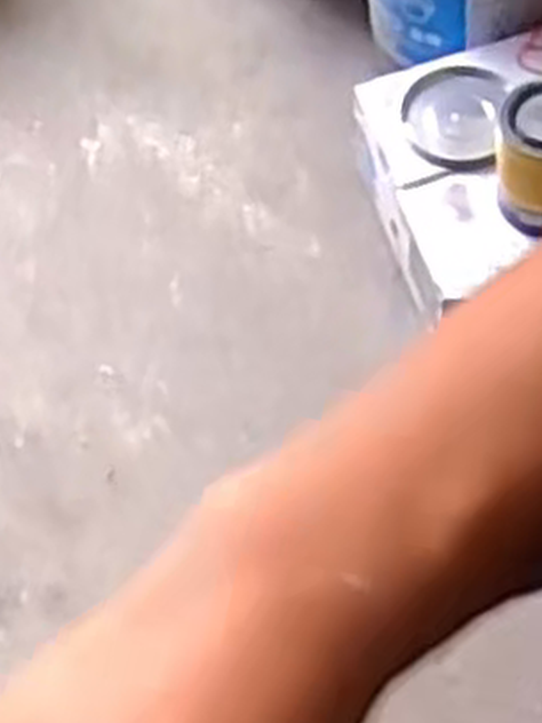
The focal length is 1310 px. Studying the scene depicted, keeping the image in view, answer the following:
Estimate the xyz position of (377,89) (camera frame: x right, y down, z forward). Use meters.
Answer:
(0.125, -0.321, 1.523)

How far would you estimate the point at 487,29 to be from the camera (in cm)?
160.1

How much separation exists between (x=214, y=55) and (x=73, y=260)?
34.0 centimetres

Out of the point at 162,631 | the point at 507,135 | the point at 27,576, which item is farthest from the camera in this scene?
the point at 27,576

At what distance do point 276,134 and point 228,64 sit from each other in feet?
0.39

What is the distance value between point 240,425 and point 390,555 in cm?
125.9

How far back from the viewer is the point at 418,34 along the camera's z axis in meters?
1.65

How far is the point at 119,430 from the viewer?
5.068ft

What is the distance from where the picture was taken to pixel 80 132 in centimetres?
179.7

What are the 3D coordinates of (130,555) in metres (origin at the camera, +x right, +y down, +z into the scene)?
(-0.150, 0.207, 1.465)

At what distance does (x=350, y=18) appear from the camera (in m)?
1.85

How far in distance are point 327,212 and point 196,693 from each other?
57.25 inches

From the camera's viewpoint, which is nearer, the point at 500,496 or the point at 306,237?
the point at 500,496

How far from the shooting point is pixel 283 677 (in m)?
0.27

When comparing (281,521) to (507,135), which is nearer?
(281,521)

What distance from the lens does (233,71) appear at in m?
1.72

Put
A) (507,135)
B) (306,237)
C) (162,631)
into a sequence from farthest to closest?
(306,237)
(507,135)
(162,631)

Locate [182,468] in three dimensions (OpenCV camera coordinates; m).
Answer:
(-0.099, 0.118, 1.514)

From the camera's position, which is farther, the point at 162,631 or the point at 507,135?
the point at 507,135

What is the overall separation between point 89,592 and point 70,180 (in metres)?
0.57

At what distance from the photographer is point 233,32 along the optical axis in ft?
5.74

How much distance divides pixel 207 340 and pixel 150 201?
0.710 ft

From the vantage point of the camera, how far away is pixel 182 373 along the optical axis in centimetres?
157.5
